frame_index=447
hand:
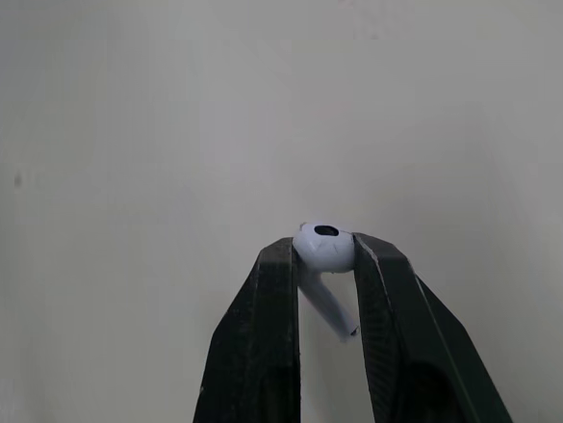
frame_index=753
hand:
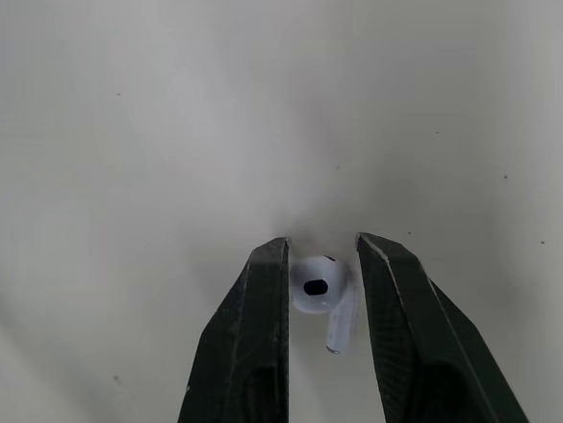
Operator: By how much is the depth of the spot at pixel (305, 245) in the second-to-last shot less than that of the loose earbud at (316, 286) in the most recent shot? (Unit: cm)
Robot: 2.0 centimetres.
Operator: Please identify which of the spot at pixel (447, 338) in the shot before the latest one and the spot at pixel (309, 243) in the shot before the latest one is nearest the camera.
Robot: The spot at pixel (447, 338) in the shot before the latest one.
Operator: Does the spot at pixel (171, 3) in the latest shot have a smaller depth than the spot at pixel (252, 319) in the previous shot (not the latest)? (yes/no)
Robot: No.
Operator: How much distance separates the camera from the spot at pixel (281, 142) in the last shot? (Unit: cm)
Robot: 10.0 centimetres.
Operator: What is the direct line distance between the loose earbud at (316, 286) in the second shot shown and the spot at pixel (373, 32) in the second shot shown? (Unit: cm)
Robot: 7.0 centimetres.
